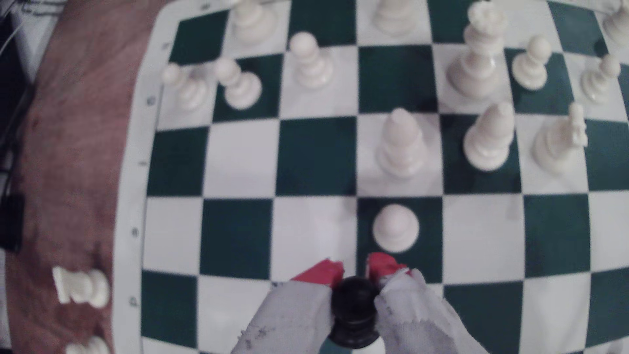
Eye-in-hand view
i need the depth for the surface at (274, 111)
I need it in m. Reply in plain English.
From the lens, the surface at (274, 111) is about 0.190 metres away.
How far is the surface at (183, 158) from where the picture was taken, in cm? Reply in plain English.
The distance between the lens and the surface at (183, 158) is 19.4 centimetres.
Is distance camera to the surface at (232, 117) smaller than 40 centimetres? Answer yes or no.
Yes.
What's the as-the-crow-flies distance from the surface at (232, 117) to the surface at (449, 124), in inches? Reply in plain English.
distance from the surface at (232, 117) to the surface at (449, 124) is roughly 4.1 inches
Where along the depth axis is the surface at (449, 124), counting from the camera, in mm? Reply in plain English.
From the viewpoint of this photo, the surface at (449, 124) is 172 millimetres away.
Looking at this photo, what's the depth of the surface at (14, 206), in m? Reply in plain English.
Along the camera's viewing axis, the surface at (14, 206) is 0.218 metres out.
